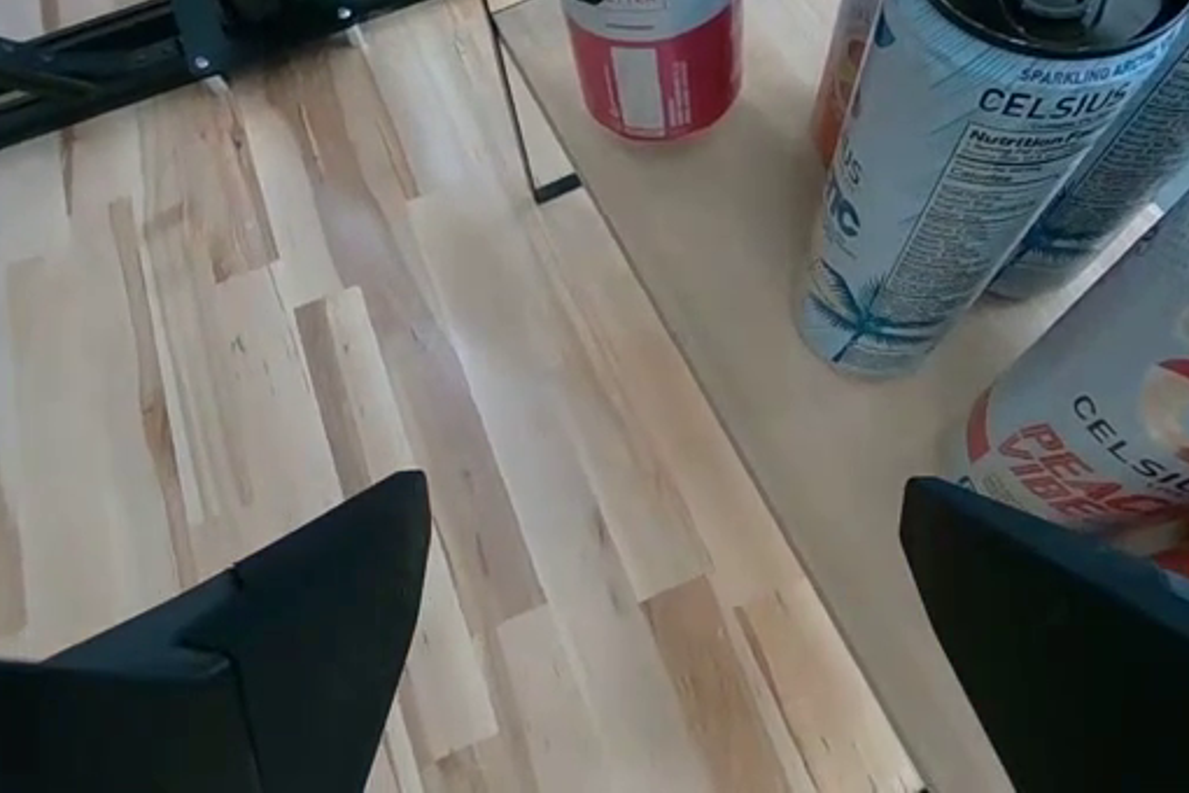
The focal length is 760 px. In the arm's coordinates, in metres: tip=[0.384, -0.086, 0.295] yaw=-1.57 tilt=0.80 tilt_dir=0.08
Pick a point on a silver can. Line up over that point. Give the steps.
Silver can: pixel (1005, 68)
Spot straight below the gripper: (688, 665)
Gap right in the image ≈ 0.064 m
Gap up in the image ≈ 0.083 m
Image right, in the arm's axes = (cos(yaw), sin(yaw)) = (cos(-1.57), sin(-1.57)) = (0.001, -1.000)
Image up, in the arm's axes = (-sin(yaw), cos(yaw)) = (1.000, 0.001)
Move = gap right · image right + gap up · image up = 0.064 · (0.001, -1.000) + 0.083 · (1.000, 0.001) = (0.083, -0.064) m
New position = tip + move = (0.384, -0.086) + (0.083, -0.064) = (0.467, -0.150) m
Distance to move = √(0.083² + (-0.064)²) = 0.105 m
Lined up to begin with (within 0.02 m)? 0.105 ≥ 0.02, so no
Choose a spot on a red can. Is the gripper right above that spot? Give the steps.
Red can: pixel (658, 36)
Spot straight below the gripper: (688, 665)
Gap right in the image ≈ -0.002 m
Gap up in the image ≈ 0.187 m
Image right, in the arm's axes = (cos(yaw), sin(yaw)) = (cos(-1.57), sin(-1.57)) = (0.001, -1.000)
Image up, in the arm's axes = (-sin(yaw), cos(yaw)) = (1.000, 0.001)
Move = gap right · image right + gap up · image up = -0.002 · (0.001, -1.000) + 0.187 · (1.000, 0.001) = (0.187, 0.002) m
New position = tip + move = (0.384, -0.086) + (0.187, 0.002) = (0.571, -0.084) m
Distance to move = √(0.187² + 0.002²) = 0.187 m
Lined up (within 0.02 m)? 0.187 ≥ 0.02, so no
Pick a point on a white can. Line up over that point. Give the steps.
White can: pixel (1166, 406)
Spot straight below the gripper: (688, 665)
Gap right in the image ≈ 0.096 m
Gap up in the image ≈ 0.027 m
Image right, in the arm's axes = (cos(yaw), sin(yaw)) = (cos(-1.57), sin(-1.57)) = (0.001, -1.000)
Image up, in the arm's axes = (-sin(yaw), cos(yaw)) = (1.000, 0.001)
Move = gap right · image right + gap up · image up = 0.096 · (0.001, -1.000) + 0.027 · (1.000, 0.001) = (0.027, -0.096) m
New position = tip + move = (0.384, -0.086) + (0.027, -0.096) = (0.411, -0.182) m
Distance to move = √(0.027² + (-0.096)²) = 0.100 m
Lined up to begin with (within 0.02 m)? 0.100 ≥ 0.02, so no
